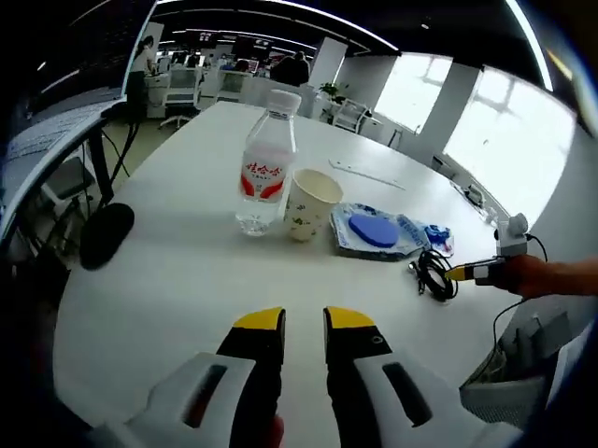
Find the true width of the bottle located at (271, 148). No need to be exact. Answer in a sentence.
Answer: The bottle located at (271, 148) has a width of 46 mm.
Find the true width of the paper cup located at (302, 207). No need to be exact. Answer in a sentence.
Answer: The paper cup located at (302, 207) has a width of 52 mm.
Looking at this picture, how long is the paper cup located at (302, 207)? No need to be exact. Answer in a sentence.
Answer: The object referred to as the paper cup located at (302, 207) is roughly 95 mm long.
